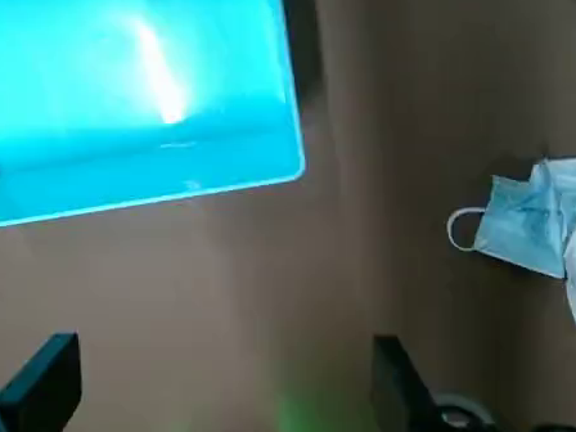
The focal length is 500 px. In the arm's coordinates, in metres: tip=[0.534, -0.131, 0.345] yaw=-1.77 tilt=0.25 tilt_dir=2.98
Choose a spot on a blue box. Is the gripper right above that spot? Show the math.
Blue box: pixel (66, 36)
Where the gripper would land: (247, 102)
Gap right in the picture ≈ -0.161 m
Gap up in the picture ≈ 0.062 m
Picture right, in the arm's axes = (cos(yaw), sin(yaw)) = (cos(-1.77), sin(-1.77)) = (-0.198, -0.980)
Picture up, in the arm's axes = (-sin(yaw), cos(yaw)) = (0.980, -0.198)
Move = gap right × picture right + gap up × picture up = -0.161 × (-0.198, -0.980) + 0.062 × (0.980, -0.198) = (0.093, 0.146) m
New position = tip + move = (0.534, -0.131) + (0.093, 0.146) = (0.627, 0.015) m
Length of the move = √(0.093² + 0.146²) = 0.173 m
Lined up (within 0.02 m)? 0.173 ≥ 0.02, so no
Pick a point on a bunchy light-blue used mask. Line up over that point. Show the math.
Bunchy light-blue used mask: pixel (531, 216)
Where the gripper would land: (247, 102)
Gap right in the picture ≈ 0.280 m
Gap up in the picture ≈ -0.114 m
Picture right, in the arm's axes = (cos(yaw), sin(yaw)) = (cos(-1.77), sin(-1.77)) = (-0.198, -0.980)
Picture up, in the arm's axes = (-sin(yaw), cos(yaw)) = (0.980, -0.198)
Move = gap right × picture right + gap up × picture up = 0.280 × (-0.198, -0.980) + (-0.114) × (0.980, -0.198) = (-0.167, -0.252) m
New position = tip + move = (0.534, -0.131) + (-0.167, -0.252) = (0.367, -0.383) m
Length of the move = √((-0.167)² + (-0.252)²) = 0.302 m
Lined up to begin with (within 0.02 m)? 0.302 ≥ 0.02, so no
